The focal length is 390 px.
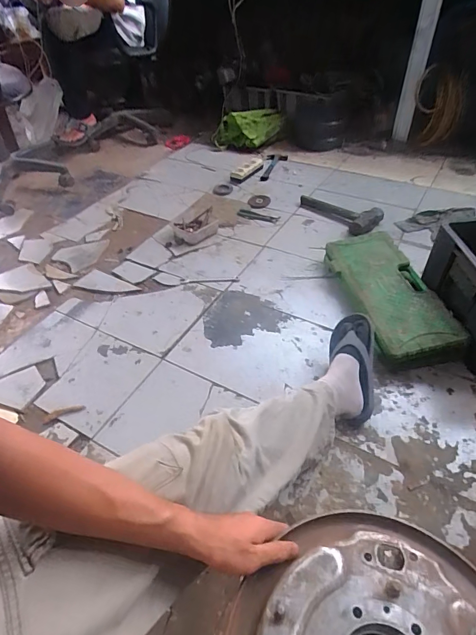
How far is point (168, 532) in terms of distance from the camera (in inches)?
15.25

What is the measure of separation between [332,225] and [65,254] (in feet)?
3.136

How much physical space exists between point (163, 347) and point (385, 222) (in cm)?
89.4

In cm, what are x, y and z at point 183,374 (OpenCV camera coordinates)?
(-13.5, 14.0, 96.1)

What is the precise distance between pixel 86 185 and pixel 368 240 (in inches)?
48.18

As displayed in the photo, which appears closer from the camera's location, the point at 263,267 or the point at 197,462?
the point at 197,462

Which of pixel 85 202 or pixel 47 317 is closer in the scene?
pixel 47 317

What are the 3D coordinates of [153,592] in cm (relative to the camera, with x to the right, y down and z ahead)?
(-8.8, 28.8, 40.7)

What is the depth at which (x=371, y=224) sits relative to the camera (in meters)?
1.354

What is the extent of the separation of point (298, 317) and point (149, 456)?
28.08 inches

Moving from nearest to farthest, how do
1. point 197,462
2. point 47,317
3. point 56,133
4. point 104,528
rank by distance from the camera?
point 104,528 < point 197,462 < point 47,317 < point 56,133

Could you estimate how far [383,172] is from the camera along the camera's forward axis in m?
1.689

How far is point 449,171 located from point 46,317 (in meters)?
1.672

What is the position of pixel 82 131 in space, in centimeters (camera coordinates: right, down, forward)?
(-71.4, -85.6, 178.6)

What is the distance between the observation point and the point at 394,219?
1409 millimetres

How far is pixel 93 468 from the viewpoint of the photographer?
36.3 cm

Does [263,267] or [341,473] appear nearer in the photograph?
[341,473]

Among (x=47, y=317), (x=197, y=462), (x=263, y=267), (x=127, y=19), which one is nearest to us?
(x=197, y=462)

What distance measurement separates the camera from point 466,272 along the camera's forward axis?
95.3 centimetres

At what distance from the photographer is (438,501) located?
0.723 metres

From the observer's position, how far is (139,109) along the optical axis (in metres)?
1.990

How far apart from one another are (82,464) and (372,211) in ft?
4.263

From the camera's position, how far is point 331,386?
2.552 ft
